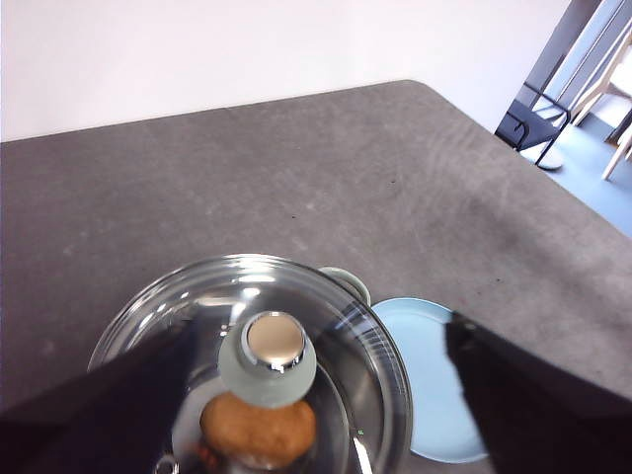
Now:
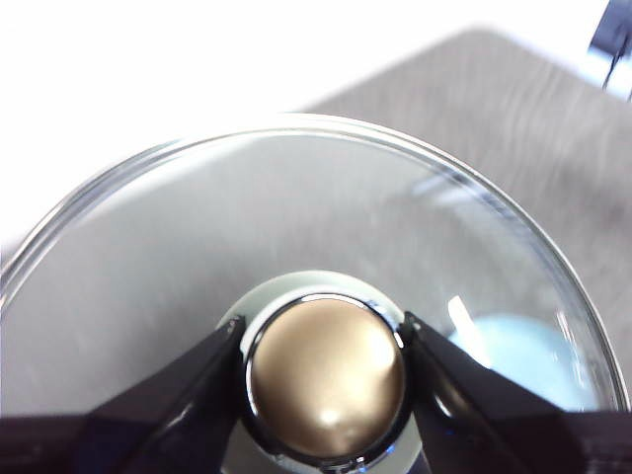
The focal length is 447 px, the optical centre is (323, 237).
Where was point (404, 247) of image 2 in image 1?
[335, 234]
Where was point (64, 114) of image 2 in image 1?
[24, 33]
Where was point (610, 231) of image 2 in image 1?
[506, 253]
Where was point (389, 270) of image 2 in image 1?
[319, 250]
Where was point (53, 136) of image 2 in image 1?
[5, 53]
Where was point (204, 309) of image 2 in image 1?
[130, 253]
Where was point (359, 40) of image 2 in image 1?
[316, 60]
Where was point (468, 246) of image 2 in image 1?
[391, 243]
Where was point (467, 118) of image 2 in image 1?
[399, 146]
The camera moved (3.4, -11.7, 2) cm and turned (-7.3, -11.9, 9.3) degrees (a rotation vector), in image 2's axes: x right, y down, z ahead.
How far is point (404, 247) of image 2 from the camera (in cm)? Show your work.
Same point in image 1: (335, 234)
Lens distortion: small
With the camera's turn undone = (335, 234) rotated by (7.3, 11.9, -9.3) degrees = (425, 166)
Disparity in y = 166 - 247 = -81 px
Pixels from centre = 166 - 237 = -71 px
Depth = (focal length * move down - pixels from centre * move ahead) / disparity = (447 * (-11.7) - (-71) * 2) / (-81) = (-5229.9 - (-142)) / (-81) = -5087.9 / (-81) = 62.8 cm
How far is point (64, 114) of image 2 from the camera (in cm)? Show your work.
Same point in image 1: (24, 33)
Lens distortion: small
With the camera's turn undone = (24, 33) rotated by (7.3, 11.9, -9.3) degrees = (100, 31)
Disparity in y = 31 - 114 = -83 px
Pixels from centre = 31 - 237 = -206 px
Depth = (focal length * move down - pixels from centre * move ahead) / disparity = (447 * (-11.7) - (-206) * 2) / (-83) = (-5229.9 - (-412)) / (-83) = -4817.9 / (-83) = 58.0 cm
